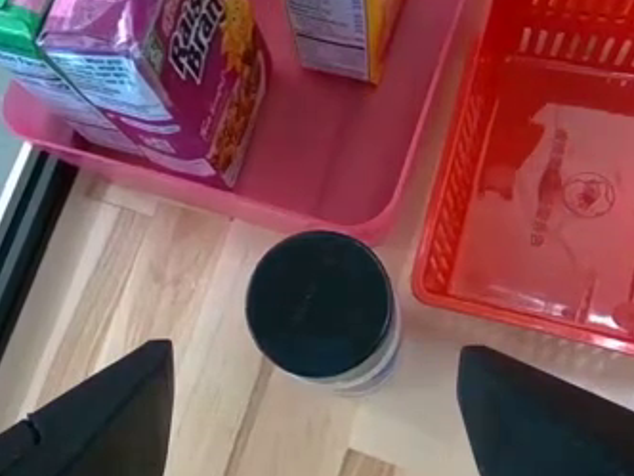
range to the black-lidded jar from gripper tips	73 mm
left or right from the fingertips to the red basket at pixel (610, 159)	right
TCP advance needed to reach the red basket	182 mm
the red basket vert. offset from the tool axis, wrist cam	up 3 mm
